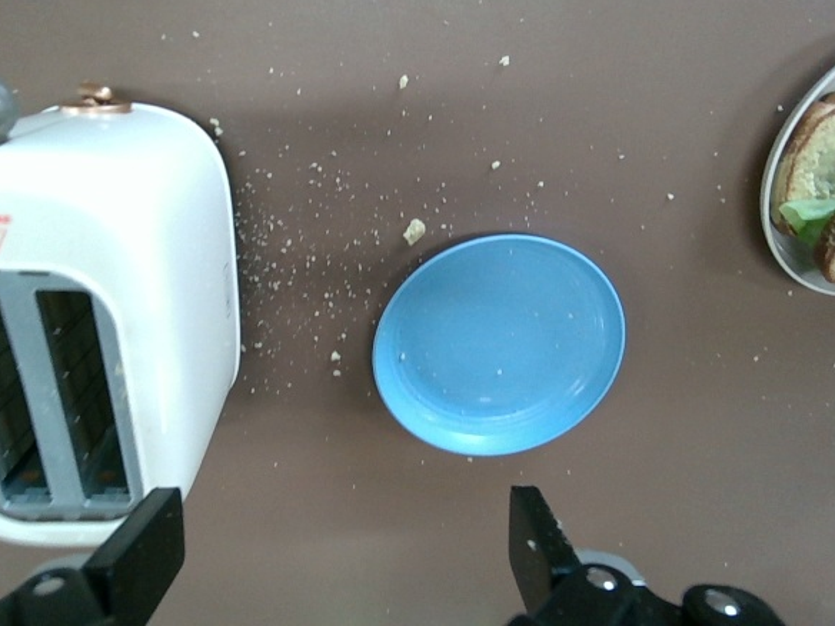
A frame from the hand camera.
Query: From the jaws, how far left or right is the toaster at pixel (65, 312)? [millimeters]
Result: 148 mm to the left
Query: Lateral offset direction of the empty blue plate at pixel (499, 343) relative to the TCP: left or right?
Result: right
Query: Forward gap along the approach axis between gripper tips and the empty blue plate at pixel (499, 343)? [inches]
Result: 11.3 in
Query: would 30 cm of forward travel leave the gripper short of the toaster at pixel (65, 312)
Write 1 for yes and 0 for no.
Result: 0
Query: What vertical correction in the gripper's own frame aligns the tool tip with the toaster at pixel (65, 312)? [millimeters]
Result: 41 mm up
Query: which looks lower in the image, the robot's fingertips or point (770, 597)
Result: point (770, 597)
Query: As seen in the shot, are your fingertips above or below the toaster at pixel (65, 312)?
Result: below
